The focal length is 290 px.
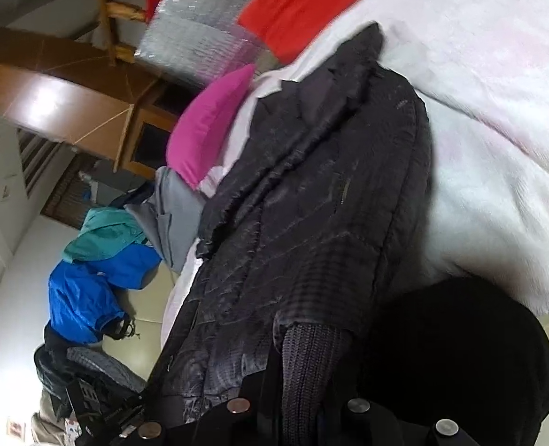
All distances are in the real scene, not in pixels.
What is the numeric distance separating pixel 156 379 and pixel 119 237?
75.2 cm

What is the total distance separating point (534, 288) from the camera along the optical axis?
102 mm

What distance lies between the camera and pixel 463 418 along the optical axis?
9.0 centimetres

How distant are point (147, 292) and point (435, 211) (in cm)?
92.9

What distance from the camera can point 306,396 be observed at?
0.253ft

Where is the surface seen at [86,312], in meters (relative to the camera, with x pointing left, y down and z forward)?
(0.619, 0.261, 0.765)

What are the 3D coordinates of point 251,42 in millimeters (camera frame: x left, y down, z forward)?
(101, -745, 1012)

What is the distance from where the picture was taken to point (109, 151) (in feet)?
4.098

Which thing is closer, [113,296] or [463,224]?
[463,224]

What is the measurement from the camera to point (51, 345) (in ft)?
2.688

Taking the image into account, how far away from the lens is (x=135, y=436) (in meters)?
0.055

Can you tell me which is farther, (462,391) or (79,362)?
(79,362)

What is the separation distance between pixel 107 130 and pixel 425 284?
139.9 cm

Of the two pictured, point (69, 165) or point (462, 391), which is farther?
point (69, 165)

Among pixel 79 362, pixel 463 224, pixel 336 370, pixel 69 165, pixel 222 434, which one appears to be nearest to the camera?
pixel 222 434

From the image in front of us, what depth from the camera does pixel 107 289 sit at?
0.820 m

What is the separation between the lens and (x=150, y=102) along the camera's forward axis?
109.1cm

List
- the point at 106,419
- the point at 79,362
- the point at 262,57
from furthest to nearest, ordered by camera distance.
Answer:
the point at 262,57 → the point at 79,362 → the point at 106,419

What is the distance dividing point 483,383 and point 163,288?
966mm

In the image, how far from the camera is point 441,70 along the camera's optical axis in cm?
23.4

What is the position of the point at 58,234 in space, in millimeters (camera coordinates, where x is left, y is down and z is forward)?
(3160, 18, 3376)

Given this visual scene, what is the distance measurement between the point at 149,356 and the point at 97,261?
404mm

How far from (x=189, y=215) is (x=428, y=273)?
2.813 feet
